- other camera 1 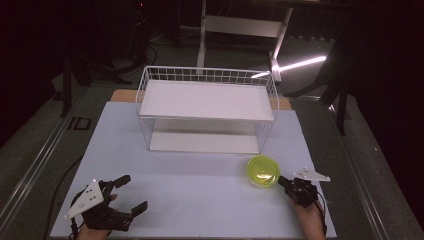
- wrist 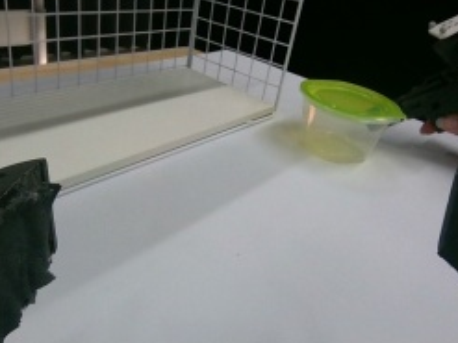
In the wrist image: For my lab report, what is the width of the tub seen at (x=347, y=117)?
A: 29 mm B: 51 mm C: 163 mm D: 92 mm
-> D
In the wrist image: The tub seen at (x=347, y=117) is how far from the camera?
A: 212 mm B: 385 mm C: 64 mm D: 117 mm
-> B
